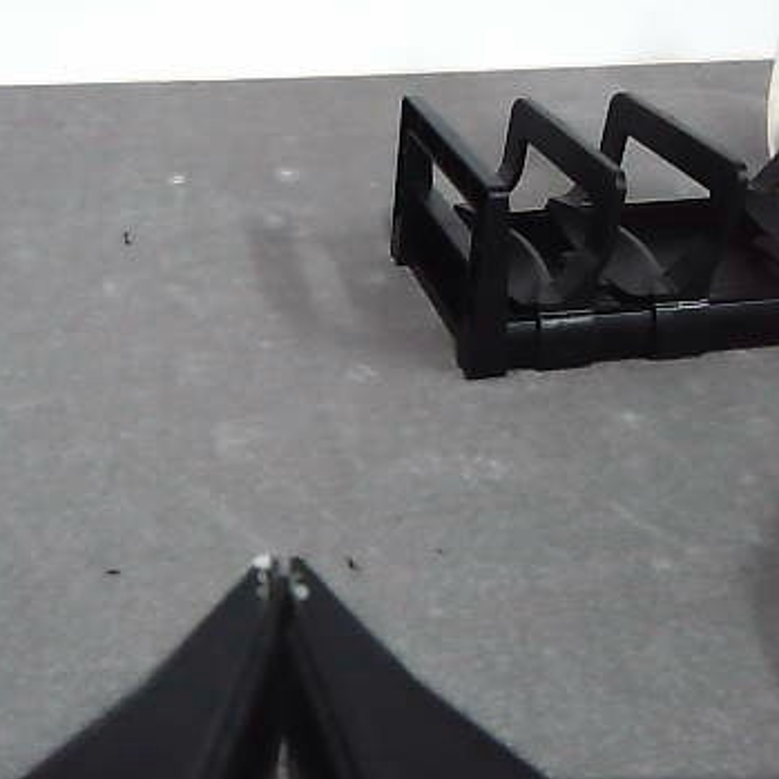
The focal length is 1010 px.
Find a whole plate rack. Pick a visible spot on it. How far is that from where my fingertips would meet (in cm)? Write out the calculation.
Where the fingertips would meet: at (279, 592), depth ≈ 13.3 cm
Whole plate rack: at (599, 275), depth ≈ 40.4 cm
Forward = object depth − fingertip depth = 40.4 − 13.3 = 27.1 cm
Right of the fingertips ≈ 12.7 cm
Down from the fingertips ≈ -7.2 cm
Distance = √(forward² + right² + down²) = √(27.1² + 12.7² + (-7.2)²) = 30.8 cm
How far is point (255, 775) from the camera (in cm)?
10.5
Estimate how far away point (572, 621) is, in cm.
29.4
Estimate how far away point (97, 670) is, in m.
0.278
